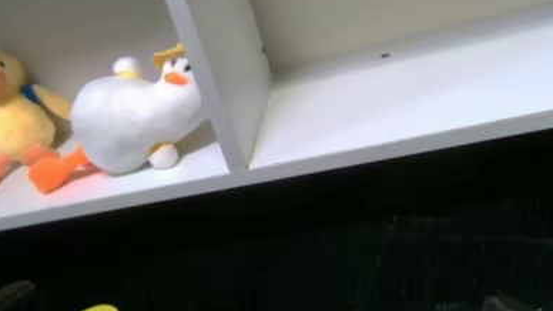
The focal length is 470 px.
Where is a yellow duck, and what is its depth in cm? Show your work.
Position in the image: (19, 130)
Endpoints: (2, 177), (22, 65)
Apparent size = √((22 - 2)² + (177 - 65)²) = 114 px
Physical size ≈ 11.2 cm
Depth = focal length × physical size / apparent size = 470 × 11.2 / 114 = 46.2 cm
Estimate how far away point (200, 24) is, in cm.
29.2
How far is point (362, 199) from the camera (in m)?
0.401
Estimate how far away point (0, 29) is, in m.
0.465
